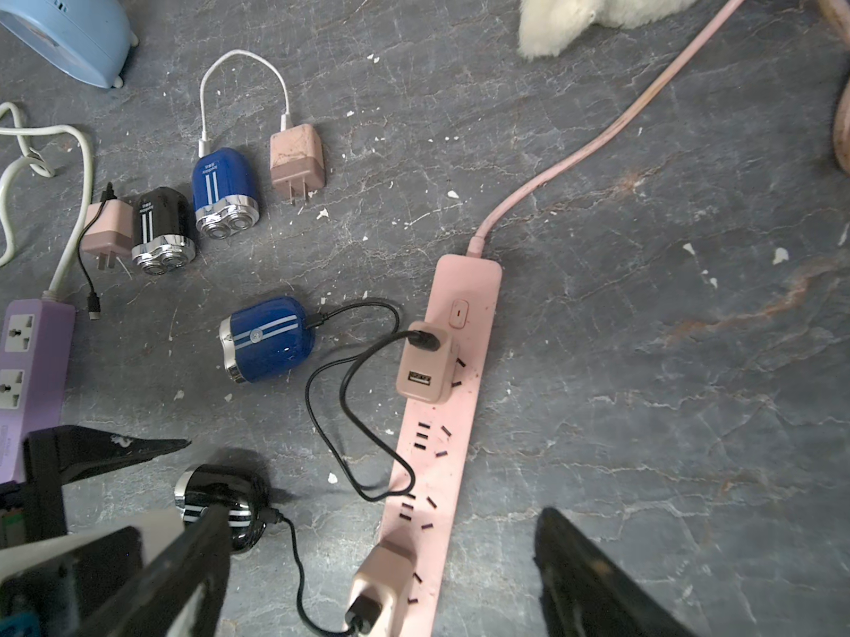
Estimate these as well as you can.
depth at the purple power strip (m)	0.331
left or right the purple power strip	left
